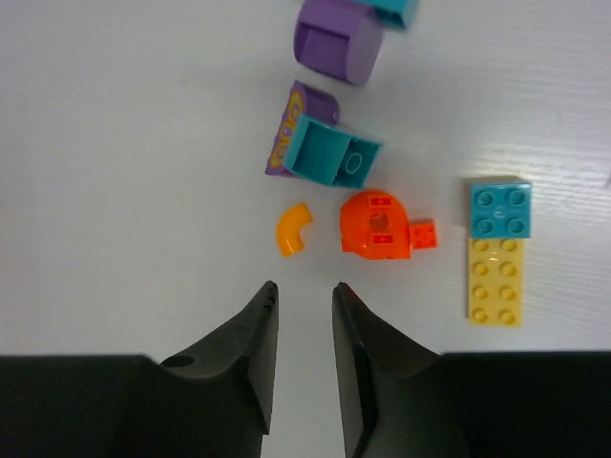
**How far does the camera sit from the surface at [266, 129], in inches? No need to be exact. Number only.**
11

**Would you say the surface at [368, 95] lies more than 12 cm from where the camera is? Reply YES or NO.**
YES

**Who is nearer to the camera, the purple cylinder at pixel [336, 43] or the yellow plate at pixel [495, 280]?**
purple cylinder

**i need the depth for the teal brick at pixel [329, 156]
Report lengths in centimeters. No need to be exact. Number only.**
21

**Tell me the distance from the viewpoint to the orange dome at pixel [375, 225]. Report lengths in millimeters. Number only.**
242

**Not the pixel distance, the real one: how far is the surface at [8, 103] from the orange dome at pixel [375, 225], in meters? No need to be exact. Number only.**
0.37

